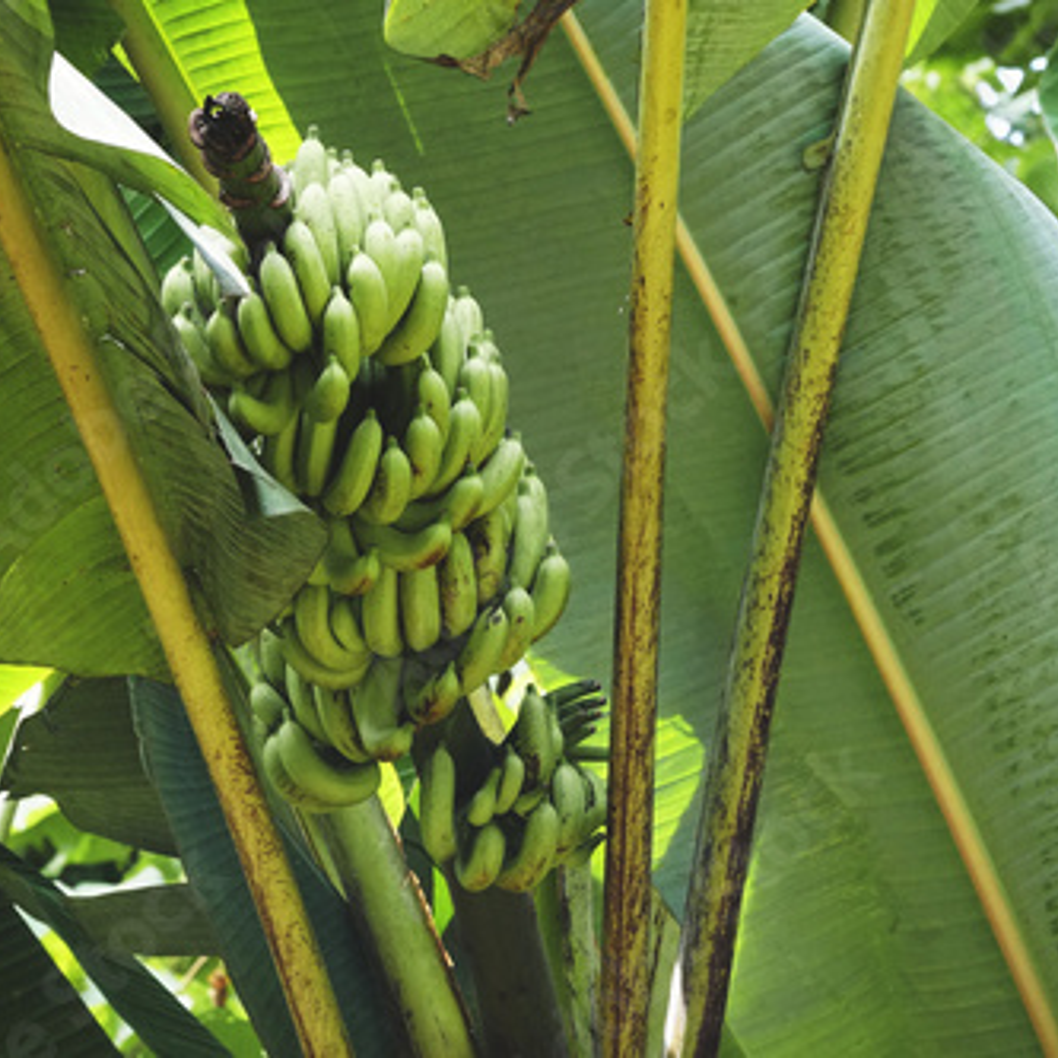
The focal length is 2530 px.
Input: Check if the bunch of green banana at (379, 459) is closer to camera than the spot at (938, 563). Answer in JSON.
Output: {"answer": true}
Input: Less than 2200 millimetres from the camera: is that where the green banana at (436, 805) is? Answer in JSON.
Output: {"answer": false}
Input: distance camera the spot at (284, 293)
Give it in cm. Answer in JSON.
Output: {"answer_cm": 249.8}
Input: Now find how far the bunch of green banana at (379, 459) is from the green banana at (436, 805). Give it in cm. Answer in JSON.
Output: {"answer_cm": 40.4}
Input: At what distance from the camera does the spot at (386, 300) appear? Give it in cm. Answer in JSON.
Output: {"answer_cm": 255.5}
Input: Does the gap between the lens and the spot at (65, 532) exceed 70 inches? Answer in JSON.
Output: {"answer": true}
